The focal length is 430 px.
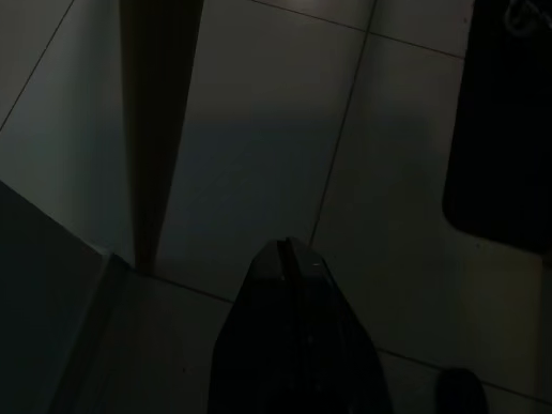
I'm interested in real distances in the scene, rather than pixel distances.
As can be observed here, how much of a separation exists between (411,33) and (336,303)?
2.918 feet

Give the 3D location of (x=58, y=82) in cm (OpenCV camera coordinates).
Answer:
(-40.2, -23.0, 76.4)

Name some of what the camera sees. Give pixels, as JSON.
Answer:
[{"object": "table leg", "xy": [161, 108]}]

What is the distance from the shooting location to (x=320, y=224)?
0.71 meters

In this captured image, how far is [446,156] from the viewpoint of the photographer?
77.6 cm

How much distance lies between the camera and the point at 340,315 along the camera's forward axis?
2.86 inches

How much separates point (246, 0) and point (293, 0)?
0.09 metres

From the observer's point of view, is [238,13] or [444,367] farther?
[238,13]

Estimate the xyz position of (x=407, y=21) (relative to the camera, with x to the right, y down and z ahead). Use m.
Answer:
(0.259, -0.367, 0.856)

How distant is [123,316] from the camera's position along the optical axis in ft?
1.99

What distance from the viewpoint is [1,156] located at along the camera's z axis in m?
0.71

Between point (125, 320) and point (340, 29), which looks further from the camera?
point (340, 29)

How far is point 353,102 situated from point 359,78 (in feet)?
0.18

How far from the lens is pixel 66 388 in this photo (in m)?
0.52

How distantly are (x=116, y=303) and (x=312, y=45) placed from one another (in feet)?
1.92

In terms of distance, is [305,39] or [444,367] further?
[305,39]

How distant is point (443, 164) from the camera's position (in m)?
0.77

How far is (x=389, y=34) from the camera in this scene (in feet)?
2.77
